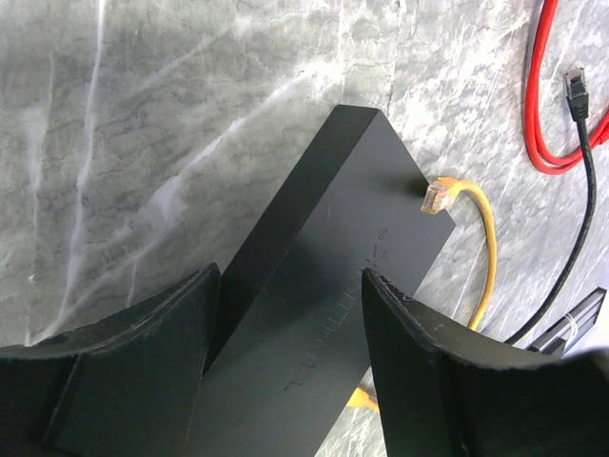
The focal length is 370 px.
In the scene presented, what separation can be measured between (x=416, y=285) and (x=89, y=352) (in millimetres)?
170

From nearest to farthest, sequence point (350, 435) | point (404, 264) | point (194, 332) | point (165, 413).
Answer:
point (165, 413)
point (194, 332)
point (404, 264)
point (350, 435)

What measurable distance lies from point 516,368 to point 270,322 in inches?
4.33

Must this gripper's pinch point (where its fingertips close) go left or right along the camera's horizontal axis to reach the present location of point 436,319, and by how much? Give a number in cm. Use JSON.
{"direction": "right", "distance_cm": 3.9}

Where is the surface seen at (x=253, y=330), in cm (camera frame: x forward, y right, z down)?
(14.1, -1.9, 3.8)

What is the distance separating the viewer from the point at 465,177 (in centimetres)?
25.0

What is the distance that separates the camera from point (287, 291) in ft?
0.476

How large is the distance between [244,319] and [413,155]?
5.24 inches

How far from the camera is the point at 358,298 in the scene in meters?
0.174

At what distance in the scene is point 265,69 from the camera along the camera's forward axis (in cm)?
13.9

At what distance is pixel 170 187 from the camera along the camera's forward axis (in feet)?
0.431

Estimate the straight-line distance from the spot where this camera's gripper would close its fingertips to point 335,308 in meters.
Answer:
0.031

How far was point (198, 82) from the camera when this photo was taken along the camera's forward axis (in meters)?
0.126

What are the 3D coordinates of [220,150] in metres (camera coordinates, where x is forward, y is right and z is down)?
(0.138, -0.031, -0.030)

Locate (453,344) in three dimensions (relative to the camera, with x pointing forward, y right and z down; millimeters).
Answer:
(75, 30, 23)

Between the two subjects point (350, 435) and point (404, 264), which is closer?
point (404, 264)

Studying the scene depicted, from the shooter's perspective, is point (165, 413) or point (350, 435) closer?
point (165, 413)

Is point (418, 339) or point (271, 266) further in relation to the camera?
point (271, 266)

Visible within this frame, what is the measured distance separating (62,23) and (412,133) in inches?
6.37

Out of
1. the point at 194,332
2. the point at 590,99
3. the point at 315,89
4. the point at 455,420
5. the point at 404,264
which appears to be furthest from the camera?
the point at 590,99

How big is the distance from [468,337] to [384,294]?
0.034m

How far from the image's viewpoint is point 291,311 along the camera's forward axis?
0.492 feet

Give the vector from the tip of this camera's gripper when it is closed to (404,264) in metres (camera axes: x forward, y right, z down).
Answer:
(0.039, 0.057, -0.001)

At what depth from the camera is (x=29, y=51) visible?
0.319ft

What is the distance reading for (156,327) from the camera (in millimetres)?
89

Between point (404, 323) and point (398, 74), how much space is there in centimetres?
13.7

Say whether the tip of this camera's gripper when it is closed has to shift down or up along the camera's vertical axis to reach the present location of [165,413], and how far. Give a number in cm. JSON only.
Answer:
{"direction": "down", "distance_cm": 2.9}
